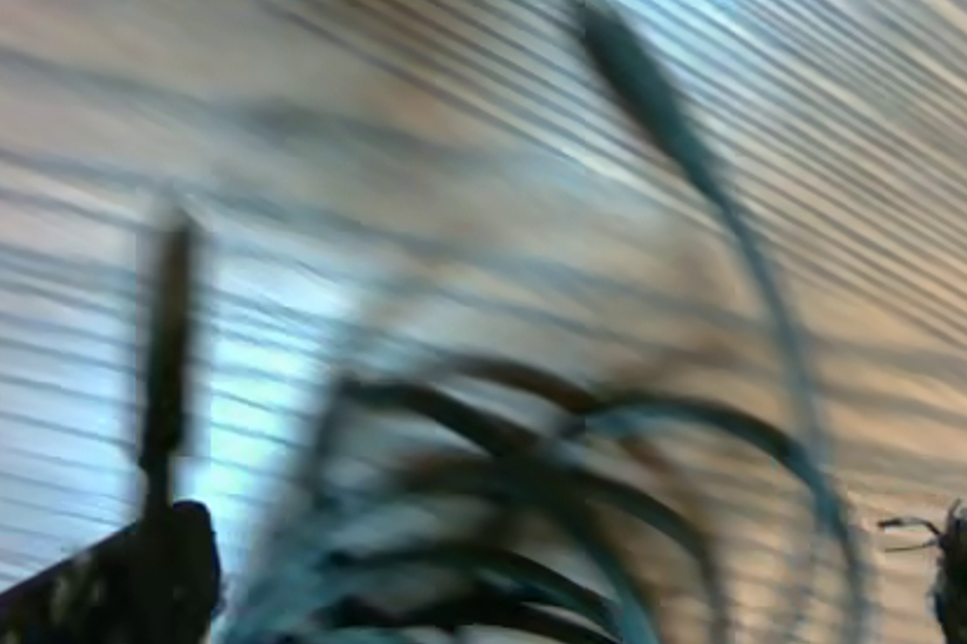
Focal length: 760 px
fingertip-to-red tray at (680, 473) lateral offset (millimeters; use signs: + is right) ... no red tray in this image
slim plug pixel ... (621, 48)
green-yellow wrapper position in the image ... green-yellow wrapper not found
